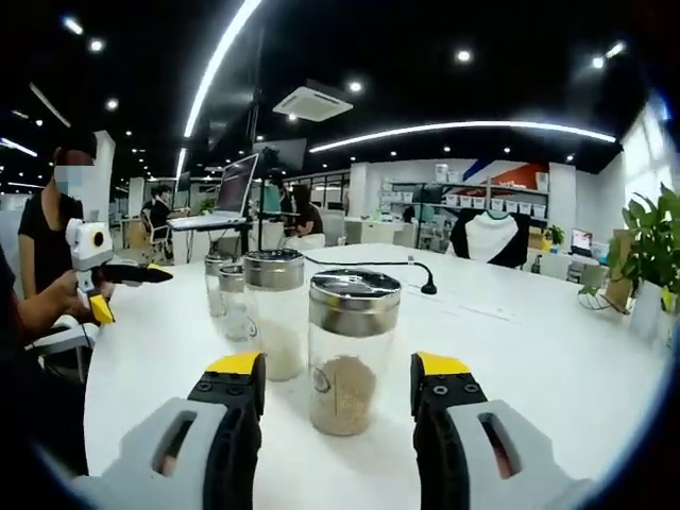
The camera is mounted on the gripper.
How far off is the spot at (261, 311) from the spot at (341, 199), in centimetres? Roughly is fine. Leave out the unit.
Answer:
574
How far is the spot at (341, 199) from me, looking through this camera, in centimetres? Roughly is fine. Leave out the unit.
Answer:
572
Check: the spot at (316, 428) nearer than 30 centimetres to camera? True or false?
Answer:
true
